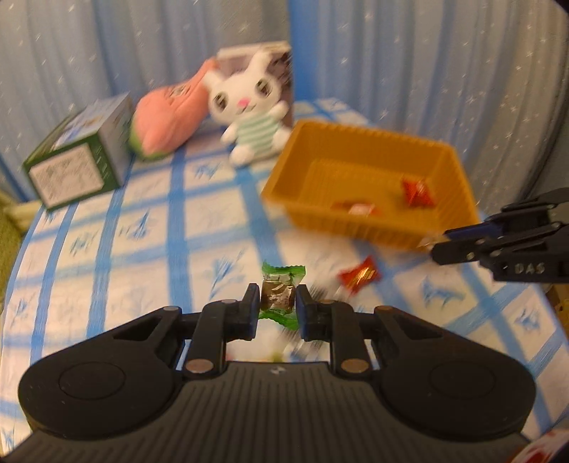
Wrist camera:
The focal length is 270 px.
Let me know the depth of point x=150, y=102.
Approx. 17.6 inches.
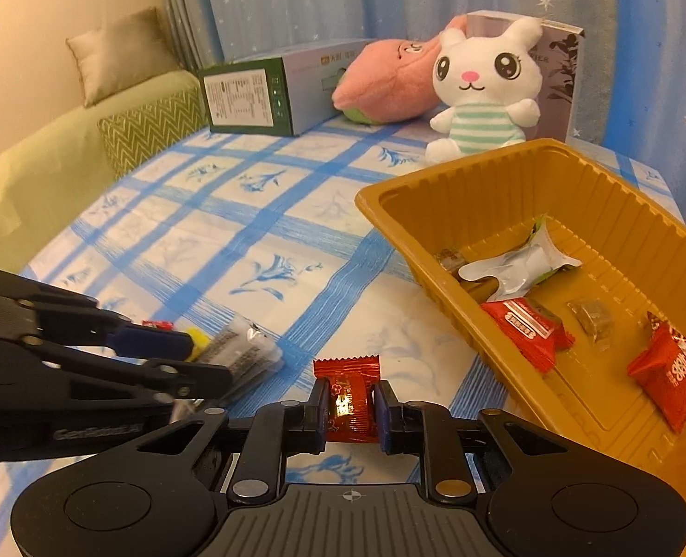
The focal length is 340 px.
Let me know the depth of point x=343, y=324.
Approx. 9.0 inches.
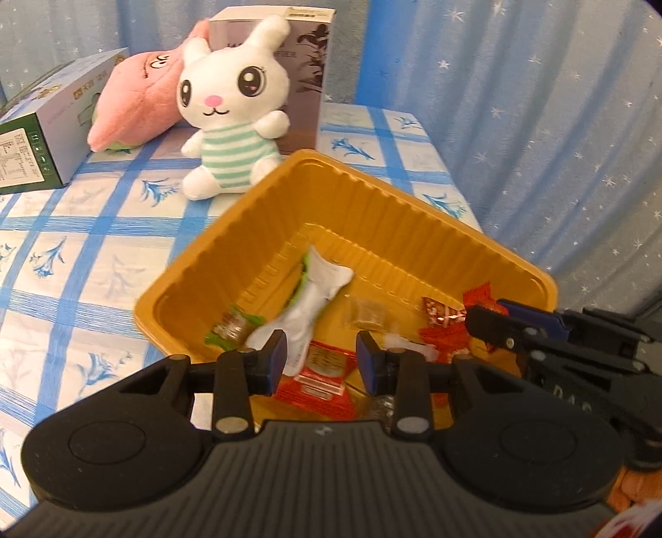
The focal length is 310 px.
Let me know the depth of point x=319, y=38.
Approx. 10.3 inches.
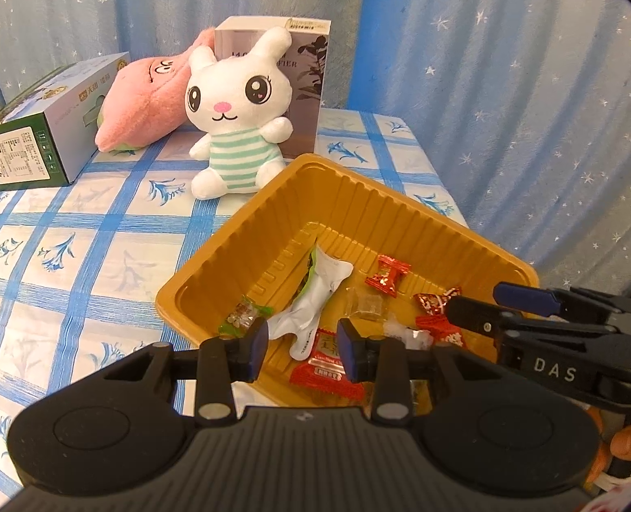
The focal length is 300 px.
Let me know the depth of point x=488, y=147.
Approx. 21.0 inches.
